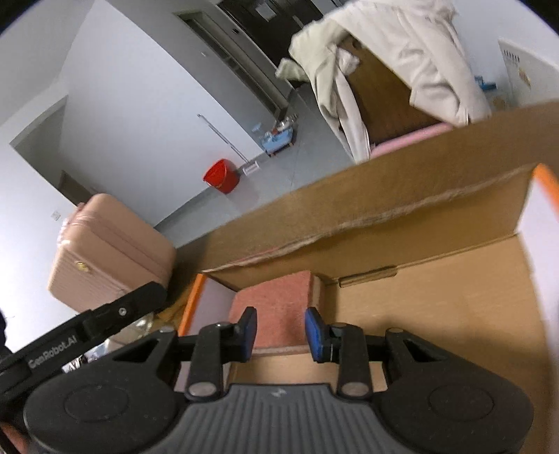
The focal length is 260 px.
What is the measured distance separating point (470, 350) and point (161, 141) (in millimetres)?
3067

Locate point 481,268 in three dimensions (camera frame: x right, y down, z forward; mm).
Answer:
(156, 12, 158)

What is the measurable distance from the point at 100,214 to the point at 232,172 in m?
2.42

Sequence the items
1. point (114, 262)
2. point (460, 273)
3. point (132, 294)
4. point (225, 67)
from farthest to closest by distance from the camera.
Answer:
point (225, 67)
point (114, 262)
point (460, 273)
point (132, 294)

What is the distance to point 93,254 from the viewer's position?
1.149 ft

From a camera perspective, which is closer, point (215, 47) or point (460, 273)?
point (460, 273)

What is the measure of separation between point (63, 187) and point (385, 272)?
4732 mm

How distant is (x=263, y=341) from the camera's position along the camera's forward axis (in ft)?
0.73

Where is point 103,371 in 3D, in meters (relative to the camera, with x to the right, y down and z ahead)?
(-0.049, 0.033, 0.054)

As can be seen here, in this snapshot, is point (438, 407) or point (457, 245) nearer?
point (438, 407)

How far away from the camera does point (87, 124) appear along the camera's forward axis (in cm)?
226.8

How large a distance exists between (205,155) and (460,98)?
8.486ft

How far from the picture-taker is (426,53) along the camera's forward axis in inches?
18.33

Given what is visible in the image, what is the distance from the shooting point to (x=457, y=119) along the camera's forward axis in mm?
540

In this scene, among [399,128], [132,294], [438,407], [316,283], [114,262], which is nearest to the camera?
[438,407]

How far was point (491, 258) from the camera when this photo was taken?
15.4 centimetres

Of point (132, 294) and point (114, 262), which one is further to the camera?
point (114, 262)

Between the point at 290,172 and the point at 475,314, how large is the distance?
6.873ft

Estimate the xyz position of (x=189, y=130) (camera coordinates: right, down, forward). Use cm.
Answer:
(-94.4, -126.7, 237.5)

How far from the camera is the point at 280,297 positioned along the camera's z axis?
0.778 feet

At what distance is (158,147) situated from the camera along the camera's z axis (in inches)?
100.89

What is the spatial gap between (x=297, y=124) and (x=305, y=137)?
46.5 cm

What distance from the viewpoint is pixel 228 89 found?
2341 mm
